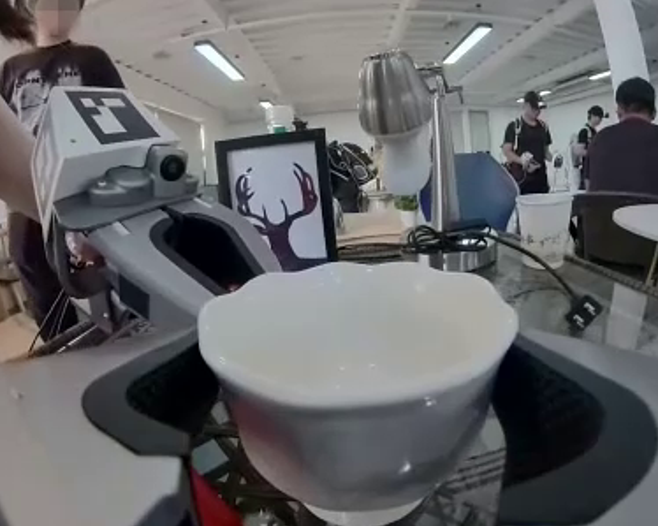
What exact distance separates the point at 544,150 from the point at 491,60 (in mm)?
2677

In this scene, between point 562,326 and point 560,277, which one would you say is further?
point 560,277

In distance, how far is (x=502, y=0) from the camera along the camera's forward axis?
63.49 inches

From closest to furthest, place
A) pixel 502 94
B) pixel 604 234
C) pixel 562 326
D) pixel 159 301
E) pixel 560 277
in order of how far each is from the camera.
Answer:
pixel 159 301 < pixel 562 326 < pixel 560 277 < pixel 604 234 < pixel 502 94

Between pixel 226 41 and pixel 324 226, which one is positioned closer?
pixel 324 226

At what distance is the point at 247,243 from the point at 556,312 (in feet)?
0.892

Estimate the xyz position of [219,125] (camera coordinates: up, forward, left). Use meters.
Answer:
(2.726, 4.855, 2.352)

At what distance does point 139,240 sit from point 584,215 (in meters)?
1.144

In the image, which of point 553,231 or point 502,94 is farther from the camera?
point 502,94

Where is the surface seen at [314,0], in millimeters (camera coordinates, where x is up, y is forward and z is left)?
(2585, 1870, 227)

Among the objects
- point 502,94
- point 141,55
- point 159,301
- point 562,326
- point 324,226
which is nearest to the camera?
point 159,301

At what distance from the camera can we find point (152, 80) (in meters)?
3.206

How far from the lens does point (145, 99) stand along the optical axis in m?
3.217

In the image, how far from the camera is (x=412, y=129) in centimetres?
16.9

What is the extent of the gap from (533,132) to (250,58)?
3670mm

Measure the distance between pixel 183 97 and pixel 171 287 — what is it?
554.6 centimetres

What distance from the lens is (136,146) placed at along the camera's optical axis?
13.7 centimetres

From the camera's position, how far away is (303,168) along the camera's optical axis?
327mm

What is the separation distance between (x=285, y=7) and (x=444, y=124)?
9.821ft

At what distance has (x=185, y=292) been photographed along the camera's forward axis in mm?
120

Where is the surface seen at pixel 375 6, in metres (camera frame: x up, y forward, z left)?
(2.690, 1.964, -0.441)

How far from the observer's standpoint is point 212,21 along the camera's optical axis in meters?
1.913

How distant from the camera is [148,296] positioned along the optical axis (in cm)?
12.0
